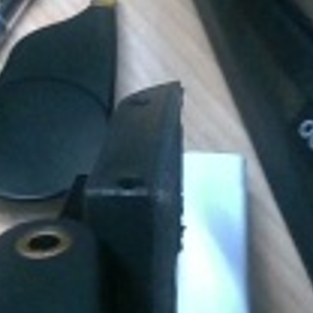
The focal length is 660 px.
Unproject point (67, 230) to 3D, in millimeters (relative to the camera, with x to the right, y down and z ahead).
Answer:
(-10, 8, 74)

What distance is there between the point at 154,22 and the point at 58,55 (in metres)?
0.048

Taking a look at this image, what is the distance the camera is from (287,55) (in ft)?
0.494

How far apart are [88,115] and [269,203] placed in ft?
0.210

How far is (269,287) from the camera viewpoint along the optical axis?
19.5 centimetres

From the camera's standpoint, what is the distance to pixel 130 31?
253 mm

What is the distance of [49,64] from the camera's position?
8.79 inches

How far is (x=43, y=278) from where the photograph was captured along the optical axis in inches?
2.61

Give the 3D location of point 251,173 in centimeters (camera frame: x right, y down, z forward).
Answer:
(3.2, 0.5, 21.7)

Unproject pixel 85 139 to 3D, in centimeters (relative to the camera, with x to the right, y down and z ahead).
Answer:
(-2.1, -0.5, 20.4)

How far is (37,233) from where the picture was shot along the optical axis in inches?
2.90

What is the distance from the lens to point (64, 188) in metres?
0.194

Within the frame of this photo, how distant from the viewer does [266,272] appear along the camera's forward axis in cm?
19.8

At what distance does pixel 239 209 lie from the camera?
0.190 meters
